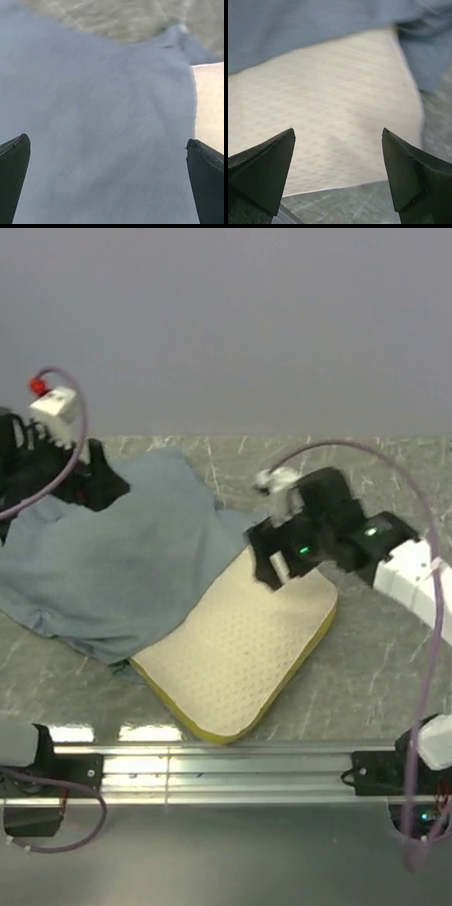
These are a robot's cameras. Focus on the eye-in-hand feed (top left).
(1) How far away does pixel (51, 12) sit from the point where this was shot?
Solution: 48.7 cm
(2) Tell me the distance from the viewpoint to the pillowcase at (71, 152).
Solution: 33.0 cm
(3) Tell me the distance from the viewpoint to pixel (185, 112).
Solution: 38.7 cm
